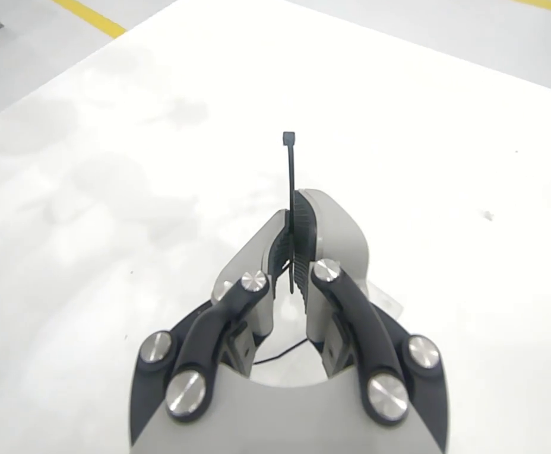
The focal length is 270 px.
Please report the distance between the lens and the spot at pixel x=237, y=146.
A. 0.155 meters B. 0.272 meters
B. 0.272 meters
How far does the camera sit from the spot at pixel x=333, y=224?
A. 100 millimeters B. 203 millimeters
A. 100 millimeters
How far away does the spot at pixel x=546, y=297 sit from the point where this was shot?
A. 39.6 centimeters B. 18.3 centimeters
B. 18.3 centimeters
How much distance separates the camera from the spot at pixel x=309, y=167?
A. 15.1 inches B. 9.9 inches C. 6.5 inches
B. 9.9 inches
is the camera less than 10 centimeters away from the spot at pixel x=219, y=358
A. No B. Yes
B. Yes
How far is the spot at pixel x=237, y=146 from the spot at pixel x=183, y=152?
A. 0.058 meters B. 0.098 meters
A. 0.058 meters
